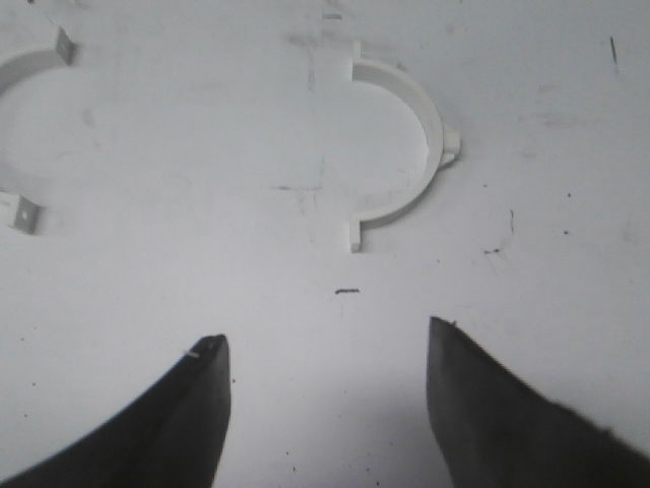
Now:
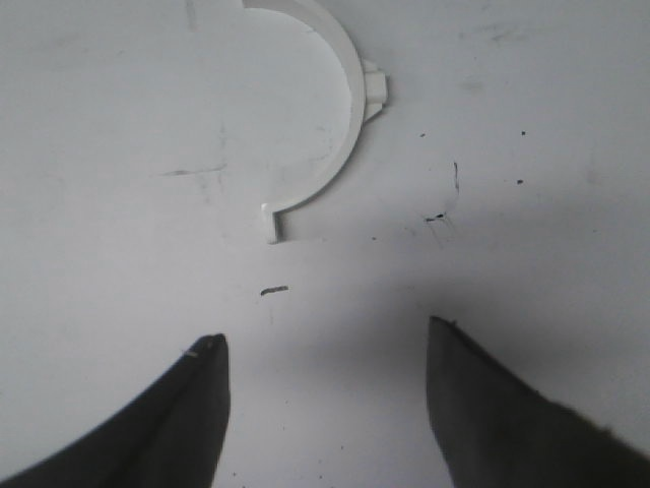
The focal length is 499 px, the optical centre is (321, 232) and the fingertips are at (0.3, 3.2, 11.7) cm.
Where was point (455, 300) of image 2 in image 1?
[506, 323]
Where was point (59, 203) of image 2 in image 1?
[182, 201]
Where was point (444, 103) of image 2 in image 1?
[504, 164]
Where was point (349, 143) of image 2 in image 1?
[426, 180]
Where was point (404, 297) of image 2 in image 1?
[461, 314]
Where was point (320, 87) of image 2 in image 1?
[404, 141]
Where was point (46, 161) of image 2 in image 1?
[178, 168]
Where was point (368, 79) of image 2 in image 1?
[446, 135]
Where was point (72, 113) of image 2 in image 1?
[205, 135]
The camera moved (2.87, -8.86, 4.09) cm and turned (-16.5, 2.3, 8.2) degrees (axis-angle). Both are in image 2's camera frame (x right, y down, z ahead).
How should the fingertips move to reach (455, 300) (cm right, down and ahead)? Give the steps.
In image 1: (506, 323)
Lens distortion: small
Corrected for the turn = (506, 323) rotated by (16.5, -2.3, -8.2) degrees = (484, 153)
Parallax in y = 153 - 300 = -147 px
Pixels from centre = 153 - 232 = -79 px
Depth = (focal length * move down - pixels from centre * move ahead) / parallax = (499 * (-8.86) - (-79) * 4.09) / (-147) = (-4421.14 - (-323.11)) / (-147) = -4098.03 / (-147) = 27.9 cm
Right of the camera = (x - centre x) * depth / focal length = (455 - 321) * 27.9 / 499 = 7.5 cm
Down from the camera = (y - centre y) * depth / focal length = (300 - 232) * 27.9 / 499 = 3.8 cm
Offset = (right, down, depth) - fingertips = (7.5, 3.8, 27.9) - (0.3, 3.2, 11.7) = (7.2, 0.6, 16.2) cm
Between the fingers? no
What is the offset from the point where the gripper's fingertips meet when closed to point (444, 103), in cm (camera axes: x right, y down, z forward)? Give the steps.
In image 1: (504, 164)
Lens distortion: small
Corrected for the turn = (504, 164) rotated by (16.5, -2.3, -8.2) degrees = (474, -18)
Parallax in y = -18 - 103 = -121 px
Pixels from centre = -18 - 232 = -250 px
Depth = (focal length * move down - pixels from centre * move ahead) / parallax = (499 * (-8.86) - (-250) * 4.09) / (-121) = (-4421.14 - (-1022.5)) / (-121) = -3398.64 / (-121) = 28.1 cm
Right of the camera = (x - centre x) * depth / focal length = (444 - 321) * 28.1 / 499 = 6.9 cm
Down from the camera = (y - centre y) * depth / focal length = (103 - 232) * 28.1 / 499 = -7.3 cm
Offset = (right, down, depth) - fingertips = (6.9, -7.3, 28.1) - (0.3, 3.2, 11.7) = (6.6, -10.5, 16.4) cm
Between the fingers? no
